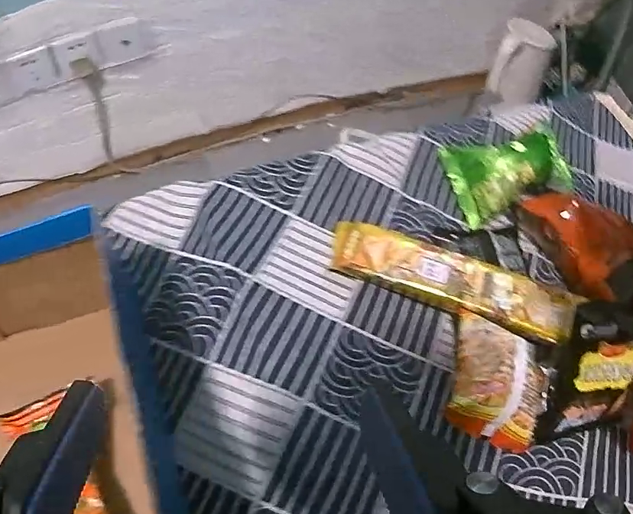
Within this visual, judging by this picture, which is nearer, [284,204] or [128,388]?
[128,388]

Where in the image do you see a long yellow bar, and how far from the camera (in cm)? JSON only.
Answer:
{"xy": [453, 281], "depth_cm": 33.9}

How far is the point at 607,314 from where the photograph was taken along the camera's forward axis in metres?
0.277

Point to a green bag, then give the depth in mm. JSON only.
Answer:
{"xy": [499, 175], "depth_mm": 406}

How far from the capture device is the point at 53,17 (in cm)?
61.4

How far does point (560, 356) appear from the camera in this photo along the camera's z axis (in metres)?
0.309

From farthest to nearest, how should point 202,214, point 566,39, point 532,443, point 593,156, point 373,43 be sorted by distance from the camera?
point 566,39 > point 373,43 > point 593,156 > point 202,214 > point 532,443

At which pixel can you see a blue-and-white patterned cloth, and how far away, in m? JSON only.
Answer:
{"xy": [271, 362], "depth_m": 0.315}

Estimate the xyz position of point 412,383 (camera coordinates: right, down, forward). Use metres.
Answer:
(0.072, 0.091, 0.332)

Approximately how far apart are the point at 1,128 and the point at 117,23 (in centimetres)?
30.5

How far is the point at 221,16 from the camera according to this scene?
0.755 m

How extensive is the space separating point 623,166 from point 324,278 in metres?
0.419

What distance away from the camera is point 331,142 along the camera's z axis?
1.003 metres

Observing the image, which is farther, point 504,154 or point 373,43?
point 373,43

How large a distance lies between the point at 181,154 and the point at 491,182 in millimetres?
723

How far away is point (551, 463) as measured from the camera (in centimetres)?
29.6

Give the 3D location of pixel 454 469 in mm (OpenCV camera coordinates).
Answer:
(29, 41, 83)

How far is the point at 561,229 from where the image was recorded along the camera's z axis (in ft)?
1.215

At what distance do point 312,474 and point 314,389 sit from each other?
0.059 meters

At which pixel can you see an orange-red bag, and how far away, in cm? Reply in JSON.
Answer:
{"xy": [584, 242], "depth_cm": 34.9}

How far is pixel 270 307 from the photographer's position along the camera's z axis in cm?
34.0
